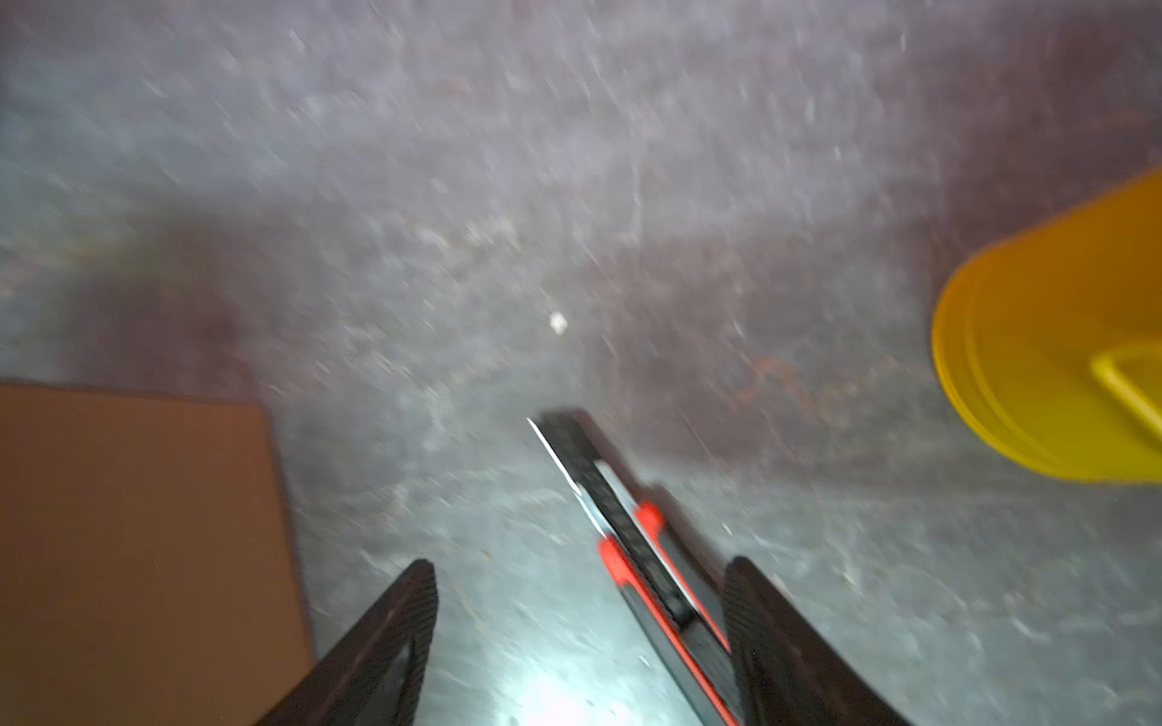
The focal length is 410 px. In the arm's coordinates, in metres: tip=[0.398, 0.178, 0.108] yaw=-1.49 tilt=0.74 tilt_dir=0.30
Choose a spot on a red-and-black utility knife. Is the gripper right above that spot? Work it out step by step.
Red-and-black utility knife: pixel (634, 566)
Going straight down, the gripper lands at: (607, 531)
Gap right in the picture ~ 0.010 m
Gap up in the picture ~ -0.012 m
Picture right, in the arm's axes = (cos(yaw), sin(yaw)) = (cos(-1.49), sin(-1.49)) = (0.081, -0.997)
Picture up, in the arm's axes = (-sin(yaw), cos(yaw)) = (0.997, 0.081)
Move = gap right * picture right + gap up * picture up = 0.010 * (0.081, -0.997) + (-0.012) * (0.997, 0.081) = (-0.011, -0.011) m
Target = tip + move = (0.398, 0.178) + (-0.011, -0.011) = (0.387, 0.167) m
Distance to move = sqrt((-0.011)**2 + (-0.011)**2) = 0.016 m
Lined up (within 0.02 m)? 0.016 < 0.02, so yes
